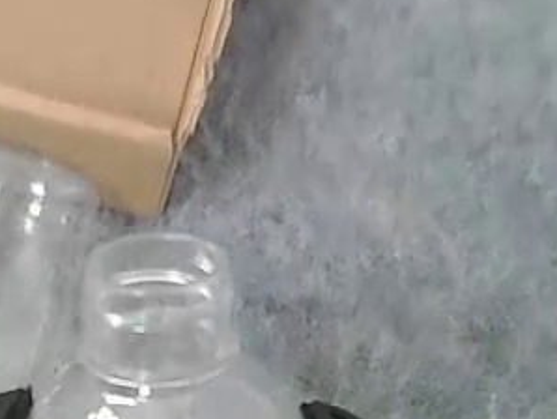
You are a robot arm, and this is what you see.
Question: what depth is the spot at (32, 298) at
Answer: Around 220 mm.

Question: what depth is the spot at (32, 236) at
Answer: Around 217 mm.

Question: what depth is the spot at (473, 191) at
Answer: Around 257 mm.

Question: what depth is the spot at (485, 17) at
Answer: Around 277 mm.

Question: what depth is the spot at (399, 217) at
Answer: Around 250 mm.

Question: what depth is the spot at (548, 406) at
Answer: Around 241 mm.

